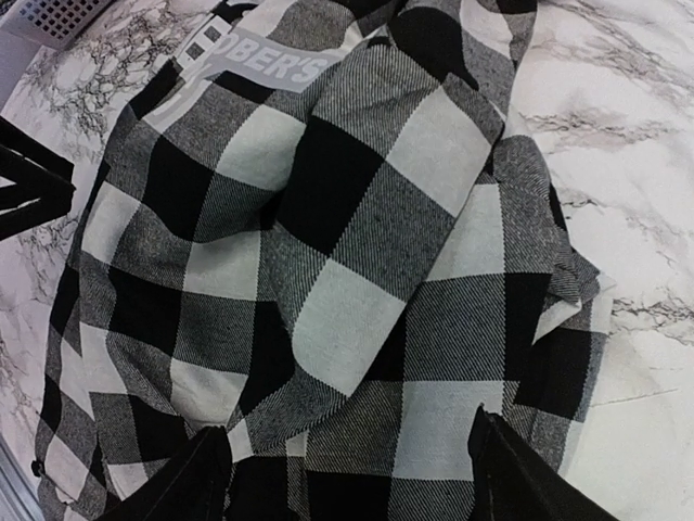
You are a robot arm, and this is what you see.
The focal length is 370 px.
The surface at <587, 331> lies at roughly 13 centimeters from the camera.
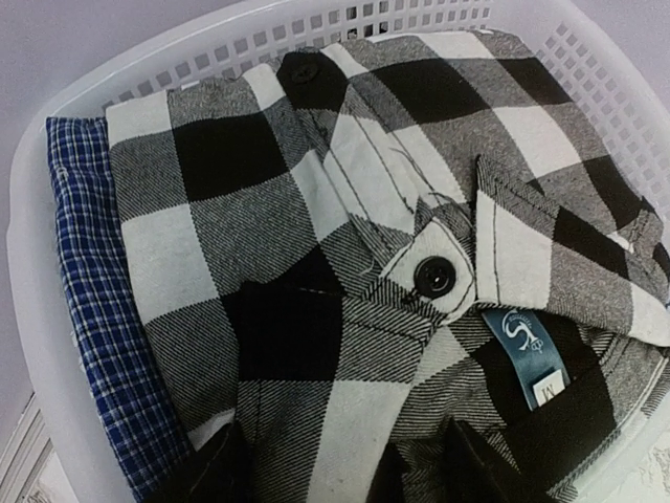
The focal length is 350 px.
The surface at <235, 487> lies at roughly 7 centimeters from the camera.
